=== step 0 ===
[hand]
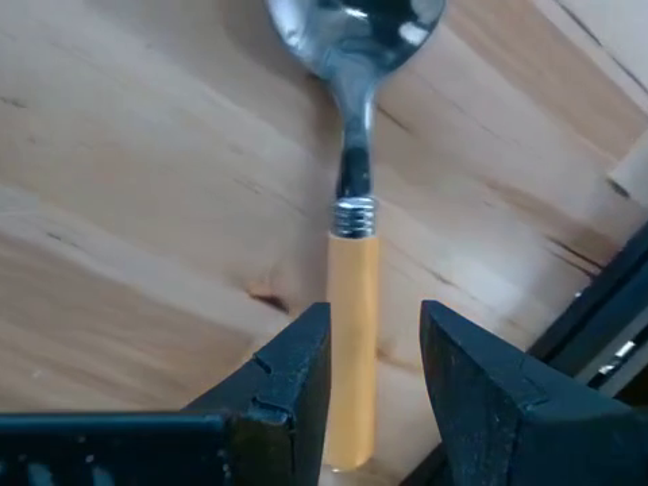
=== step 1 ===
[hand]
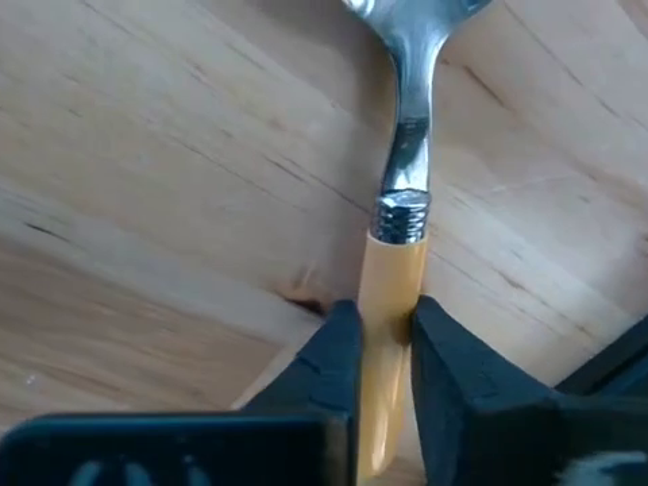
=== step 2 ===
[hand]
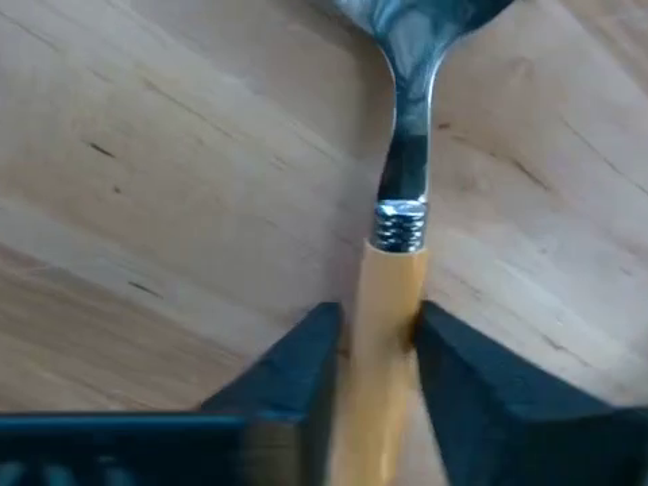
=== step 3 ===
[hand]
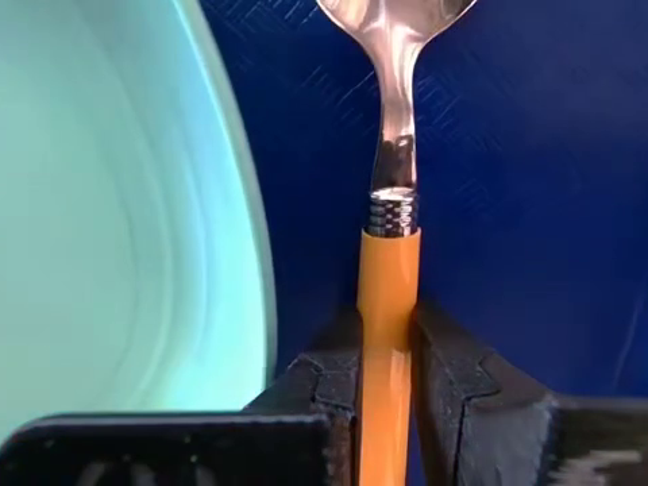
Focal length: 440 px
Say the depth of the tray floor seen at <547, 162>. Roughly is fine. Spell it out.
ten centimetres

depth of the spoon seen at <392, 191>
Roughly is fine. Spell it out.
nine centimetres

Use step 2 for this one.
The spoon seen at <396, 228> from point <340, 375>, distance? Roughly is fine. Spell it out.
five centimetres

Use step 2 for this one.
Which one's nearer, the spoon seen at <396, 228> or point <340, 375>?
the spoon seen at <396, 228>

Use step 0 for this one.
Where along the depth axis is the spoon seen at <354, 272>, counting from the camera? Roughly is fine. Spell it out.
twelve centimetres

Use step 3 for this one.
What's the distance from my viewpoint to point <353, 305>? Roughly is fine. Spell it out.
ten centimetres

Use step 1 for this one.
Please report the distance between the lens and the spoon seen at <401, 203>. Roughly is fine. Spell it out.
eight centimetres

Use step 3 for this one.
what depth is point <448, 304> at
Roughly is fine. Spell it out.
eleven centimetres

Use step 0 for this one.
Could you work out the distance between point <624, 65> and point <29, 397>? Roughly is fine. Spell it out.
twenty centimetres

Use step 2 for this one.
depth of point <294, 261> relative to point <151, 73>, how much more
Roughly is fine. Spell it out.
two centimetres

